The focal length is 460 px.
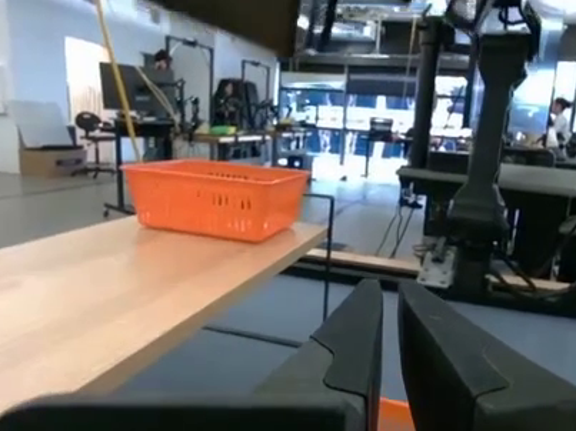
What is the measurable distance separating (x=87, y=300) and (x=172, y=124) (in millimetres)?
3819

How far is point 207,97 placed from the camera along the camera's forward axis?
4270 mm

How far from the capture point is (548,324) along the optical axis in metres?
0.60

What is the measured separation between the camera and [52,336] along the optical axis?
24.2 centimetres

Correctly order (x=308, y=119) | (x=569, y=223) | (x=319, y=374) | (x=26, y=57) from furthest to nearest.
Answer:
1. (x=26, y=57)
2. (x=308, y=119)
3. (x=569, y=223)
4. (x=319, y=374)

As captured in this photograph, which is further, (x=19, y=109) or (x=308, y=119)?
(x=19, y=109)

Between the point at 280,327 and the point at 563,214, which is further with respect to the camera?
the point at 563,214

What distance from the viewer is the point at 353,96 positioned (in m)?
3.99

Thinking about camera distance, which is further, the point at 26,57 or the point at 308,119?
the point at 26,57

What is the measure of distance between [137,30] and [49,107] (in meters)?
1.23

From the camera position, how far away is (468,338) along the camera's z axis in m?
0.07

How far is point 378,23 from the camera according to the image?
3.92 meters

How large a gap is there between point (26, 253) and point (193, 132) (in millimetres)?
3959

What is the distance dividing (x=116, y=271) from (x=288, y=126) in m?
3.83

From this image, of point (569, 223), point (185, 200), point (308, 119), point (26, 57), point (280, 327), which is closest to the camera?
point (185, 200)

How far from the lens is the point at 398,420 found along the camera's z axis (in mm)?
336

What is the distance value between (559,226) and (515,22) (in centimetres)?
53.7

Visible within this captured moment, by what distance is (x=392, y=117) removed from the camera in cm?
391.2

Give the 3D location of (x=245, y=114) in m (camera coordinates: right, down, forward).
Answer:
(-0.367, -0.895, 4.226)

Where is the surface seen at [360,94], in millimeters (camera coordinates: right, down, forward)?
(635, -1040, 3970)

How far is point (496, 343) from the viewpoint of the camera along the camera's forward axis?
0.07 meters

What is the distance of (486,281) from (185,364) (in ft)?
1.50

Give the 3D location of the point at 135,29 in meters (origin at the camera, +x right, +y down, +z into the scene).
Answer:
(-1.336, -1.651, 4.324)
